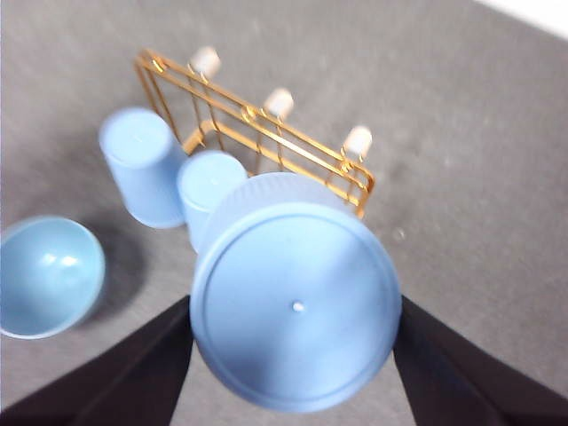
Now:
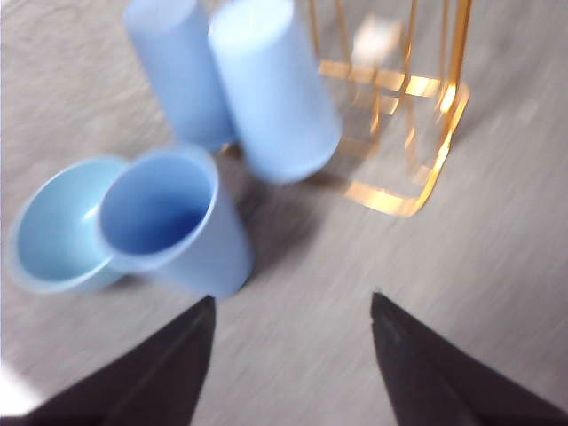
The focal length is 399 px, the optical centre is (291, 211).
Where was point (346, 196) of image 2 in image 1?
hidden
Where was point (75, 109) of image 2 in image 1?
[23, 128]
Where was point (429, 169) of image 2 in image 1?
hidden
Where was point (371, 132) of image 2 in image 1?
hidden
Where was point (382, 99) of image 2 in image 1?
hidden
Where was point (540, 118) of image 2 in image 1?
[408, 242]
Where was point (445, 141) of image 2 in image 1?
hidden
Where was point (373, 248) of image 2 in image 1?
hidden
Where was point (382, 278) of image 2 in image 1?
hidden
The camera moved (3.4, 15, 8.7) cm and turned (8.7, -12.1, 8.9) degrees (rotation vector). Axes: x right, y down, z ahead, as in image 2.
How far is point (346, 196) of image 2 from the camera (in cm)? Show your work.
In image 1: hidden, so can't triangulate
Depth ≈ 34.4 cm
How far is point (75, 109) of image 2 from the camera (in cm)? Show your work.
In image 1: (23, 128)
Lens distortion: small
Corrected for the turn = (23, 128) rotated by (-8.7, 12.1, -8.9) degrees = (130, 226)
Disparity in y = 226 - 109 = 117 px
Pixels from centre = 226 - 211 = 15 px
Depth = (focal length * move down - pixels from centre * move ahead) / disparity = (399 * 15 - 15 * 8.7) / 117 = (5985 - 130.5) / 117 = 5854.5 / 117 = 50.0 cm
